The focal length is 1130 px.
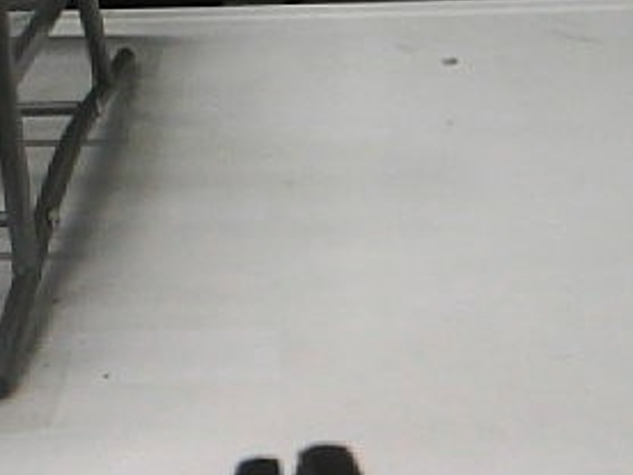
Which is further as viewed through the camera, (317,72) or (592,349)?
(317,72)

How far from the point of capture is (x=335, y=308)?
42.4cm

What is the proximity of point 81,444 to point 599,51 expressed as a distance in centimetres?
37.5

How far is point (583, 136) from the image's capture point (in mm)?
532

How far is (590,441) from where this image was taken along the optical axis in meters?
0.36

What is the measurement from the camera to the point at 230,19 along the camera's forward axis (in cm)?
66.2

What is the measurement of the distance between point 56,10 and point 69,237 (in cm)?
10.6

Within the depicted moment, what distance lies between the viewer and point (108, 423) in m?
0.37

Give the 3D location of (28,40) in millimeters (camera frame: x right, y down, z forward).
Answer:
(-118, -81, 459)

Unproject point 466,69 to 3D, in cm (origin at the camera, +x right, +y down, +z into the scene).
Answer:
(7.9, -8.8, 59.7)

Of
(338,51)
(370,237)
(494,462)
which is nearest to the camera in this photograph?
(494,462)

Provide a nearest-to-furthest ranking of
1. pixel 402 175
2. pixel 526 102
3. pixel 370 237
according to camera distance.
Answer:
pixel 370 237 → pixel 402 175 → pixel 526 102

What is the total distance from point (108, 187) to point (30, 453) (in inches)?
6.67

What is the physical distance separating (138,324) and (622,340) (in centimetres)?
17.5

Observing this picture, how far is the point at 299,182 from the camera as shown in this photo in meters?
0.50

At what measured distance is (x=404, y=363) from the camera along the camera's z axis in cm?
39.6

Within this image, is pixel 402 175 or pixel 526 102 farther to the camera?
pixel 526 102

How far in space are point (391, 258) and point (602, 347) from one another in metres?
0.09

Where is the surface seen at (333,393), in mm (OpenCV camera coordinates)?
(6, 53, 383)

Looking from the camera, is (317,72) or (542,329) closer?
(542,329)

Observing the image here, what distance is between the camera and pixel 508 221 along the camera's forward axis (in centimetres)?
47.2

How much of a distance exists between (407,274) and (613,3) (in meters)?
0.30

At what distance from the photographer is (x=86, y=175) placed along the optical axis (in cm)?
51.5
